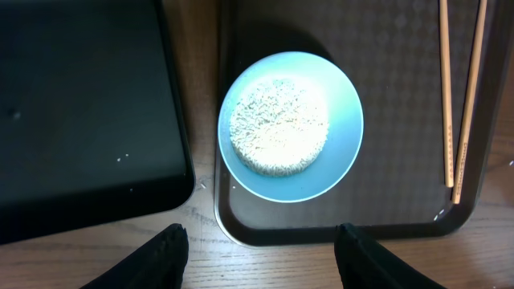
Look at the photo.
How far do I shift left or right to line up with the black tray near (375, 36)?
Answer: 11.6 cm right
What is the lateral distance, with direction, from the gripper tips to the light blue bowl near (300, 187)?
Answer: 3.8 cm right
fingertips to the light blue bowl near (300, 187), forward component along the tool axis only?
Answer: 12.4 cm
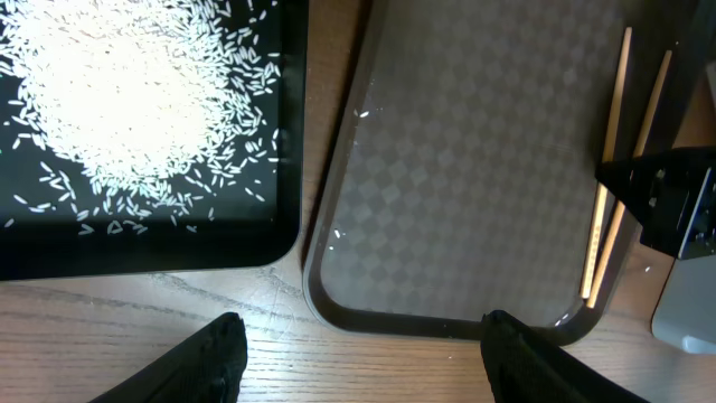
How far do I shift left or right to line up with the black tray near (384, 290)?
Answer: 1.9 cm right
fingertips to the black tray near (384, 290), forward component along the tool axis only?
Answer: 15.5 cm
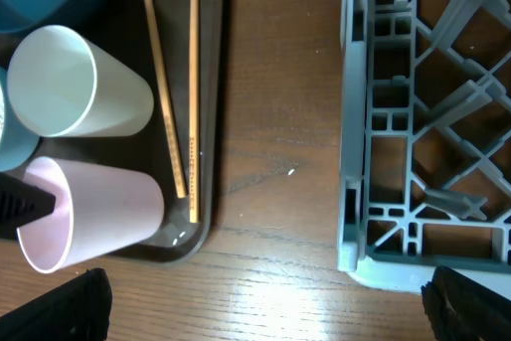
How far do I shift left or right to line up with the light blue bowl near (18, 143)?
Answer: 23.1 cm left
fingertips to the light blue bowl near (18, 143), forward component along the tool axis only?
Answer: 21.1 cm
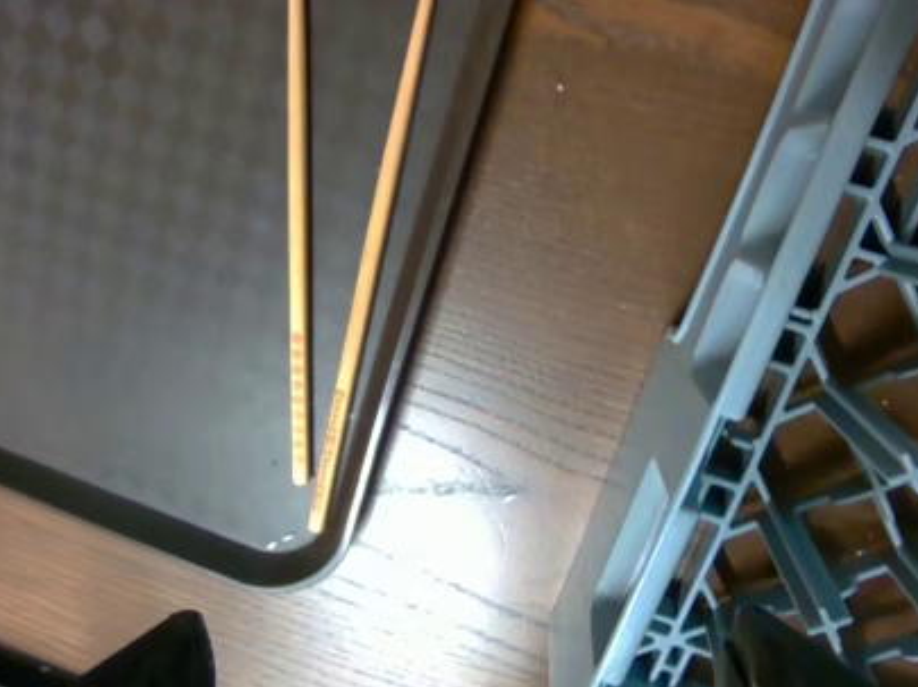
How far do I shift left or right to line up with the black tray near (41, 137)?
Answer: 18.6 cm left
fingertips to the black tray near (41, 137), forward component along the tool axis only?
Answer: 27.1 cm
